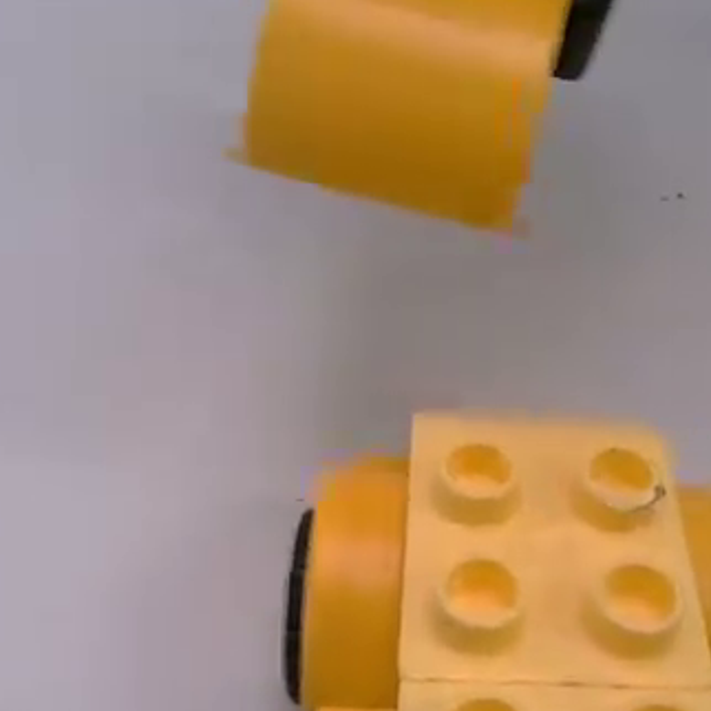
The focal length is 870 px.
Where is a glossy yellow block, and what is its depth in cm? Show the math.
Pixel: (407, 51)
Edges: (265, 18), (546, 86)
Size in pixels = √((546 - 265)² + (86 - 18)²) = 289 px
True size ≈ 3.2 cm
Distance from the camera = focal length × true size / size in pixels = 870 × 3.2 / 289 = 9.6 cm
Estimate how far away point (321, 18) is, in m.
0.094
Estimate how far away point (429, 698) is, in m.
0.083
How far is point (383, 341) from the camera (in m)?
0.179
